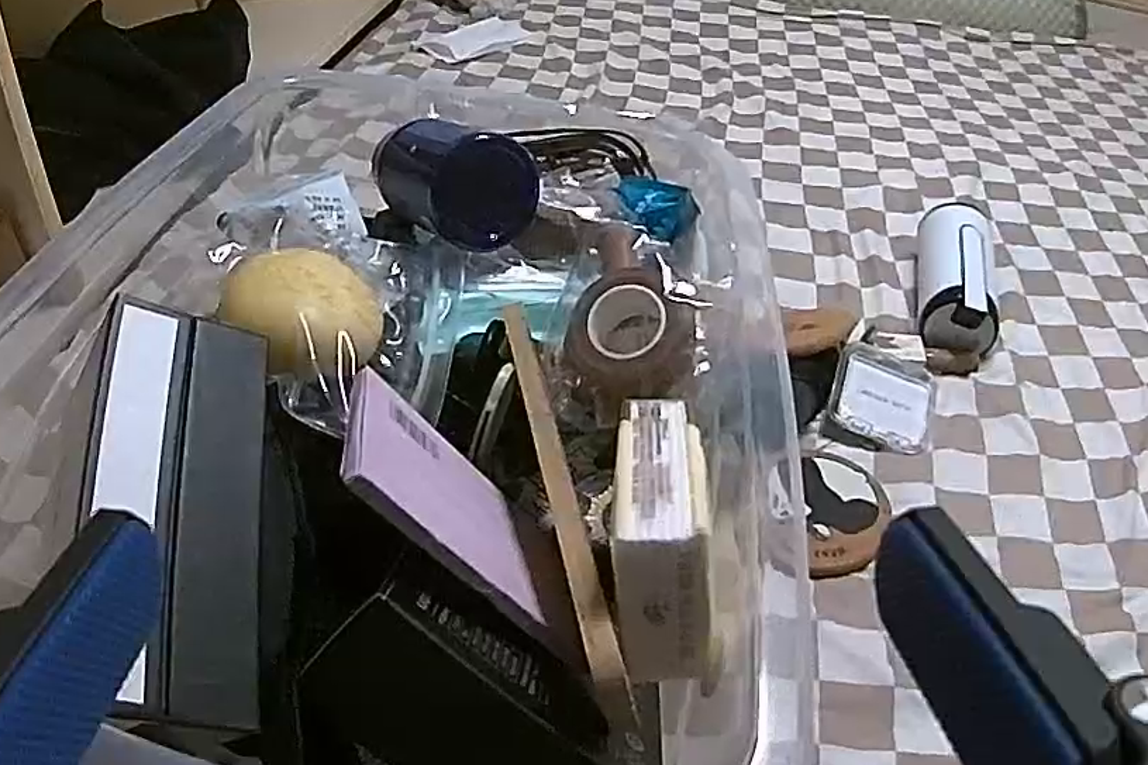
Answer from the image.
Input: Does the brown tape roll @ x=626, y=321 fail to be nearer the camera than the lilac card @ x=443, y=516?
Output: Yes.
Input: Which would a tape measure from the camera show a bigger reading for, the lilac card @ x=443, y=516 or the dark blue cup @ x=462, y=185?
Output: The dark blue cup.
